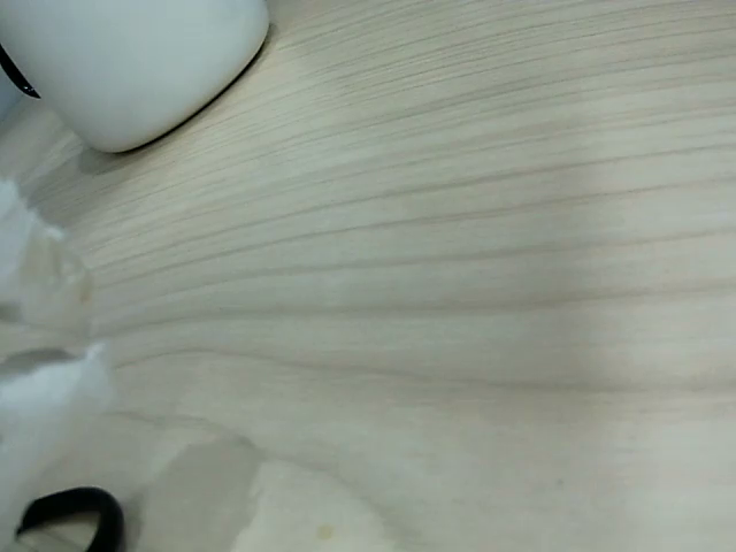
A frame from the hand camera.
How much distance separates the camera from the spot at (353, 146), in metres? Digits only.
0.130
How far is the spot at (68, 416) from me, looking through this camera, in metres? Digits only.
0.119
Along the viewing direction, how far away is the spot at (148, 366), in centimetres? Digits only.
11.6
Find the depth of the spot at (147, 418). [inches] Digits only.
4.2
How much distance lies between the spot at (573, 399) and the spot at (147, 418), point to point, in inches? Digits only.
2.8
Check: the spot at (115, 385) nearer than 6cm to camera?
no
